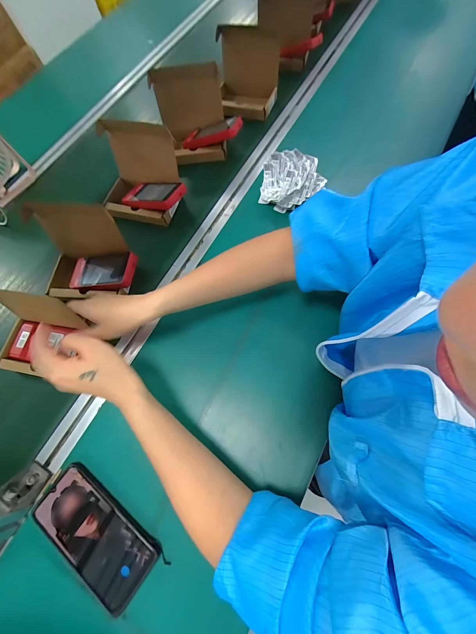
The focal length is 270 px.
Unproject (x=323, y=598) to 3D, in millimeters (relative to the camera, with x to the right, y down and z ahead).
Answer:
(58, 190, 183)

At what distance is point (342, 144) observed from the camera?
117.8 centimetres

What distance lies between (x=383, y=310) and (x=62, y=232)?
0.477 meters

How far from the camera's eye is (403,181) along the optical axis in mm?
240

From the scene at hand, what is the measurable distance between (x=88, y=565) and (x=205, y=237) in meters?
0.495

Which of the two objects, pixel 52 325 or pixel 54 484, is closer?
pixel 54 484

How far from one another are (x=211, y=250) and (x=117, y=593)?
1.619 ft

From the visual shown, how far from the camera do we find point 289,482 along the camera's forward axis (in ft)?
1.102

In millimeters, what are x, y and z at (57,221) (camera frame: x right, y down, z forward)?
(-280, -148, 420)

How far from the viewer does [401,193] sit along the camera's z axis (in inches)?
9.34

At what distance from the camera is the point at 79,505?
0.343 m

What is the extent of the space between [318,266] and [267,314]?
0.427 ft

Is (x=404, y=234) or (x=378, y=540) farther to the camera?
(x=404, y=234)

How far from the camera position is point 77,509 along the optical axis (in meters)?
0.342

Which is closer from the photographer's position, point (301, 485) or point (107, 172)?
point (301, 485)

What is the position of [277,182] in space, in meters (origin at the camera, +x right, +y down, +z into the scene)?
(0.072, -0.245, 0.494)

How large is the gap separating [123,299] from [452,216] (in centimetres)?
35.6

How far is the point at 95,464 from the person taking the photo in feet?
1.208

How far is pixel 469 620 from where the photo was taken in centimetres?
12.6

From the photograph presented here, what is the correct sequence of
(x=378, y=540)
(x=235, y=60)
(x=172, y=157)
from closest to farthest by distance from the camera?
(x=378, y=540) → (x=172, y=157) → (x=235, y=60)

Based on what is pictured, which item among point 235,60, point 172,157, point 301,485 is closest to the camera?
point 301,485

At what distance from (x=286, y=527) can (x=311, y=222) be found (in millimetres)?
294

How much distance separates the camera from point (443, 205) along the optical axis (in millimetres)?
195
